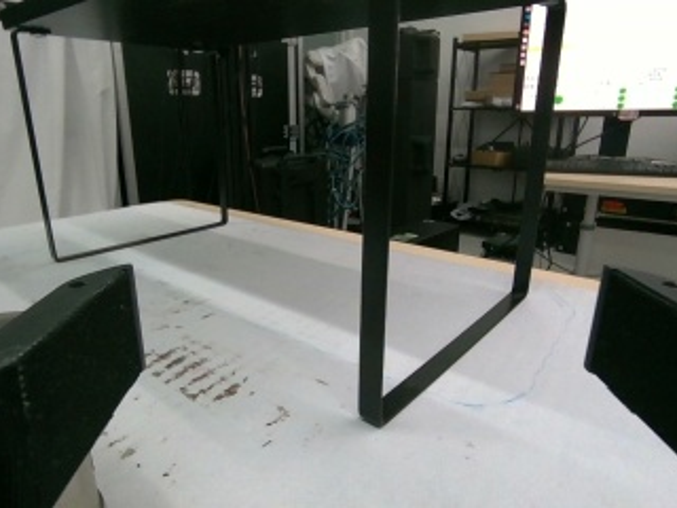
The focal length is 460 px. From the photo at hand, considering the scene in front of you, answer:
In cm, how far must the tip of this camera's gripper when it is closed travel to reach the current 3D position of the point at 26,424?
7.2

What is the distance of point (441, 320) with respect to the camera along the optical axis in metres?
0.311

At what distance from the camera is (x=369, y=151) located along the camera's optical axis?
0.552ft

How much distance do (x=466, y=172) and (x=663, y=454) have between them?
3397 mm

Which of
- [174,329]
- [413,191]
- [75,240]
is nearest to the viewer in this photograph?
[174,329]

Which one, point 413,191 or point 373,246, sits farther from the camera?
point 413,191

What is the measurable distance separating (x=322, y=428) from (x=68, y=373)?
6.00 inches

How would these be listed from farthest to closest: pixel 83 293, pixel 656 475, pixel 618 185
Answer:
pixel 618 185
pixel 656 475
pixel 83 293

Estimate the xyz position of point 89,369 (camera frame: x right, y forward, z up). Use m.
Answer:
(-0.041, 0.074, -0.019)

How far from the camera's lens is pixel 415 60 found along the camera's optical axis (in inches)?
94.50

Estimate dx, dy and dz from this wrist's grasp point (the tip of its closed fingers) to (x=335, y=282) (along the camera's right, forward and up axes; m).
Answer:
(-0.007, 0.266, -0.017)

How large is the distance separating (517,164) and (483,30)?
3.209 ft

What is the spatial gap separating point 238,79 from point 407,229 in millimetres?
930

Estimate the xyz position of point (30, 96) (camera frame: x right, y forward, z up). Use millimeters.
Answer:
(-1132, 1635, 580)

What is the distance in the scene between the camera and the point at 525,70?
1.534 metres

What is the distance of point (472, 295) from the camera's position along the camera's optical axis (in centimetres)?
35.4

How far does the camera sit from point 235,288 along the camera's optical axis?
14.31 inches

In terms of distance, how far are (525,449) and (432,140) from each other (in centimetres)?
254.6

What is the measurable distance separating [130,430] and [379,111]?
0.565 ft

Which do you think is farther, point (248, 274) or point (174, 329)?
point (248, 274)

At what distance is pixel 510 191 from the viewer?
331.3cm

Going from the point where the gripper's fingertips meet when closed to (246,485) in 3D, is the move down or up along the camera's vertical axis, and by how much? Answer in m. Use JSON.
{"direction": "down", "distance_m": 0.081}

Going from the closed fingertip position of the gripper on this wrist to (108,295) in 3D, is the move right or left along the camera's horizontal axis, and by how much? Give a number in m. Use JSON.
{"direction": "left", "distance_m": 0.046}

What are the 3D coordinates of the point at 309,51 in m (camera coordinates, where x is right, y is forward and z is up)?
(-0.176, 2.786, 1.231)

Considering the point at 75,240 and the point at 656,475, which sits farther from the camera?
the point at 75,240

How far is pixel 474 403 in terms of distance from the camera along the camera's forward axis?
0.225m

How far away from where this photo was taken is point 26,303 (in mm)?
332
